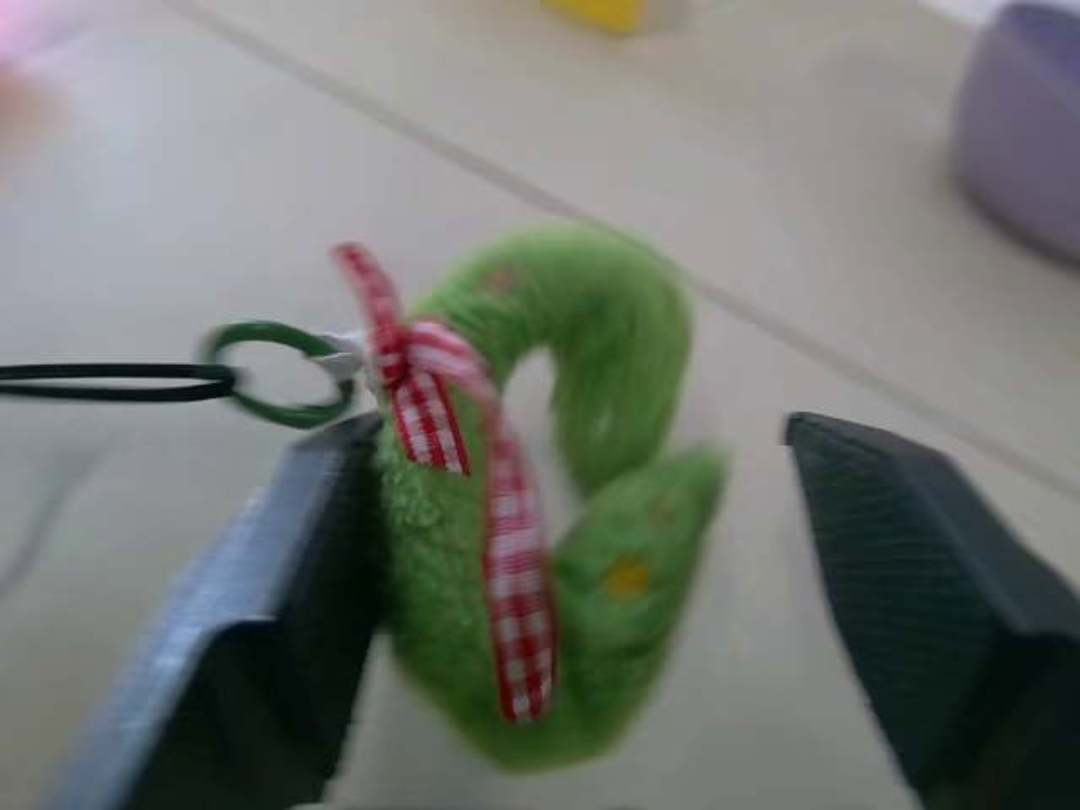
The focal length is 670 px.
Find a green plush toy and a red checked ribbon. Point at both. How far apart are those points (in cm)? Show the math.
Green plush toy: pixel (534, 648), depth ≈ 7.9 cm
Red checked ribbon: pixel (422, 355), depth ≈ 7.7 cm
Difference in the image plane ≈ 3.7 cm
Depth difference = 7.9 - 7.7 = 0.2 cm
Distance = sqrt(difference in the image plane^2 + depth difference^2) = sqrt(3.7^2 + 0.2^2) = 3.7 cm
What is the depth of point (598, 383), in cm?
10.7
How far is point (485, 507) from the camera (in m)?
0.077
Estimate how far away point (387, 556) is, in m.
0.078
